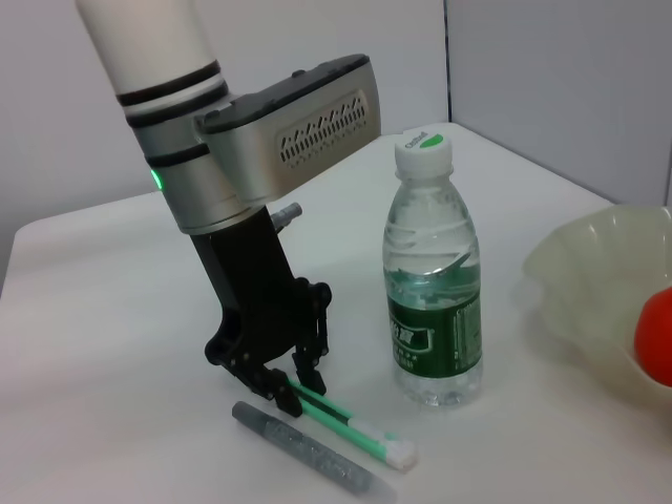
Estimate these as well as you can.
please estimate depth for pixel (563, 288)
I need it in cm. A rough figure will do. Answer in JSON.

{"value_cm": 47}

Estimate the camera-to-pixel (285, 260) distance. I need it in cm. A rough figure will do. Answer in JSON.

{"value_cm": 38}

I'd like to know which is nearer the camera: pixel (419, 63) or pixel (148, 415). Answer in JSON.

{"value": "pixel (148, 415)"}

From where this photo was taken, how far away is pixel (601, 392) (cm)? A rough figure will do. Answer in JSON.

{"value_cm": 42}

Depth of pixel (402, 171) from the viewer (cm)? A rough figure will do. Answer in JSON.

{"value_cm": 36}

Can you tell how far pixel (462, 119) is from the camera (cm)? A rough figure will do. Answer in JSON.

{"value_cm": 89}

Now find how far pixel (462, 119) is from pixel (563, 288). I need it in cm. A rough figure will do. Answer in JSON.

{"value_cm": 47}

